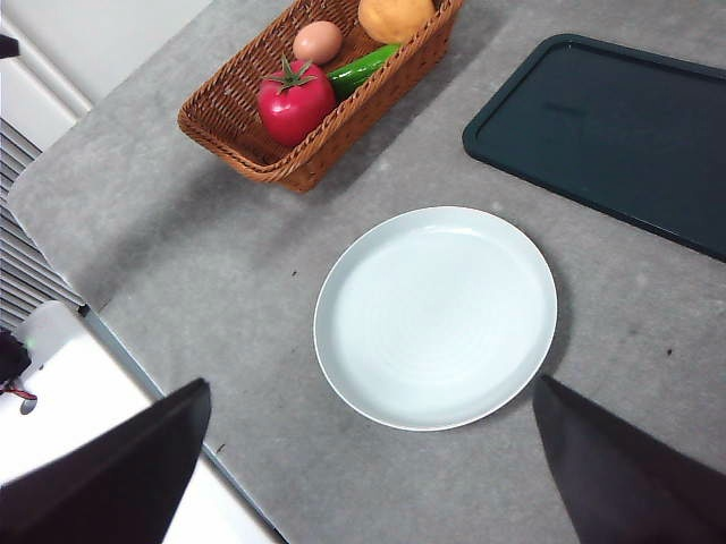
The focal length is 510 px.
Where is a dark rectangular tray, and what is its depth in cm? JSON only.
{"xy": [613, 136], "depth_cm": 42.6}
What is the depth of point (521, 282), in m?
0.385
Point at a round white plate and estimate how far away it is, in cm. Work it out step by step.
Location: (436, 316)
Edges: (313, 319), (556, 319)
Span in the image = 556 − 313 = 243 px
Actual span ≈ 18.5 cm
Depth = focal length × actual span / span in the image = 510 × 18.5 / 243 = 38.8 cm
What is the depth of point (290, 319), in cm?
44.5
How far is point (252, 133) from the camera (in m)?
0.585
